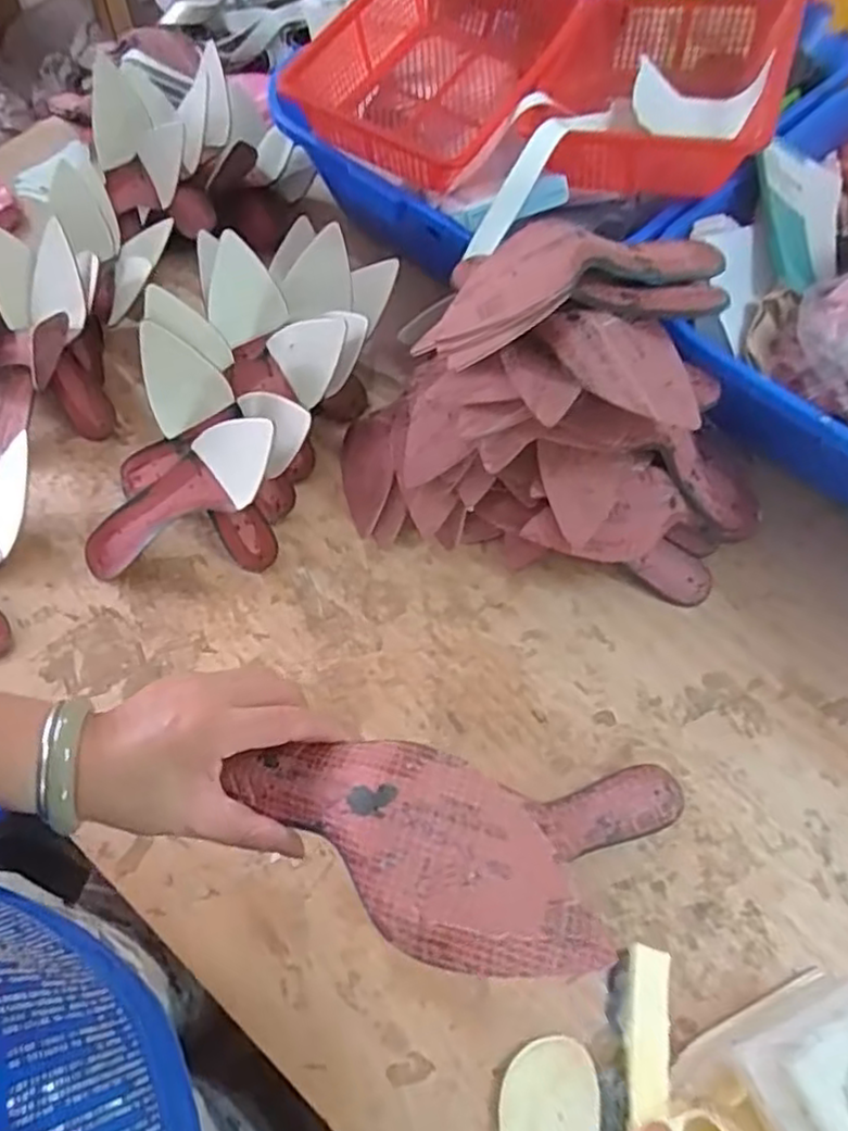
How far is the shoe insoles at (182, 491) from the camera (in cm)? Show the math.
Endpoints: (97, 578), (271, 422)
Real size ~ 23.0 cm
Apparent size = sqrt((271 - 97)**2 + (578 - 422)**2) = 234 px
Focal length ~ 750 px
Distance from the camera = focal length * real size / apparent size = 750 * 23.0 / 234 = 73.7 cm
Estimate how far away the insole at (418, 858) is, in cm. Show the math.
Endpoints: (223, 768), (613, 958)
Real size ~ 21.0 cm
Apparent size = sqrt((613 - 223)**2 + (958 - 768)**2) = 434 px
Distance from the camera = focal length * real size / apparent size = 750 * 21.0 / 434 = 36.3 cm
